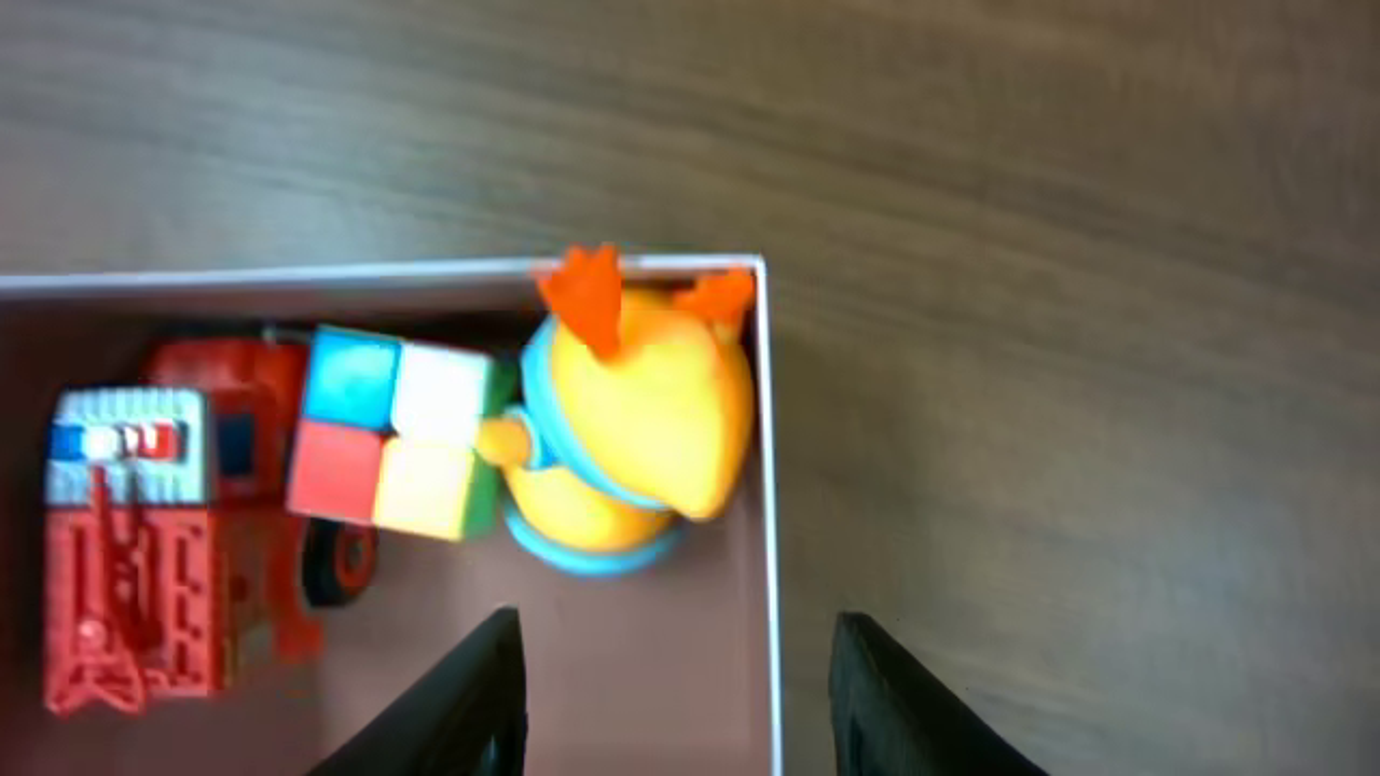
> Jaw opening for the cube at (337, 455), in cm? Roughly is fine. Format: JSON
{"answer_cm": 2}
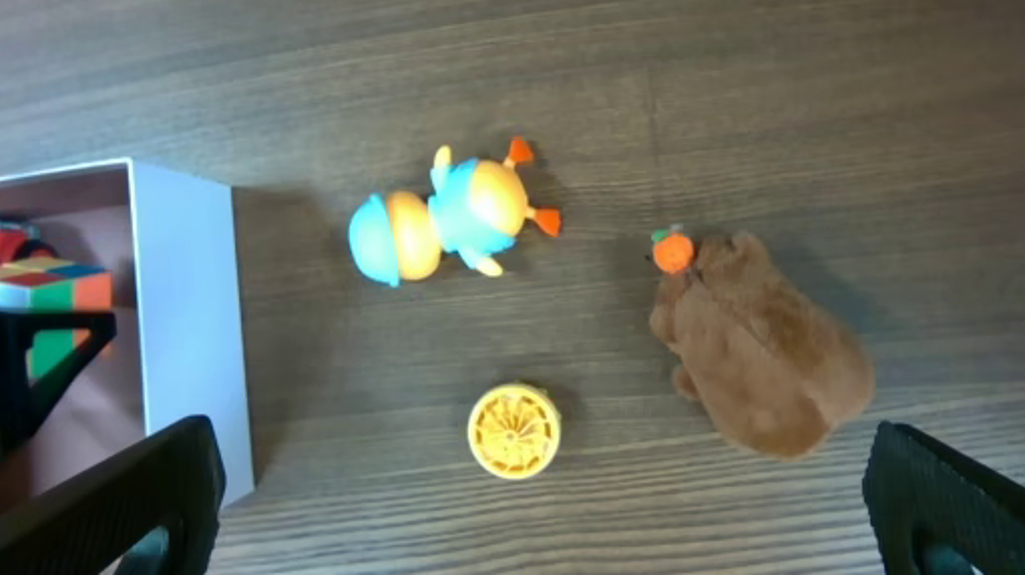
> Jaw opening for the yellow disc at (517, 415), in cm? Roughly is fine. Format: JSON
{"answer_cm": 5}
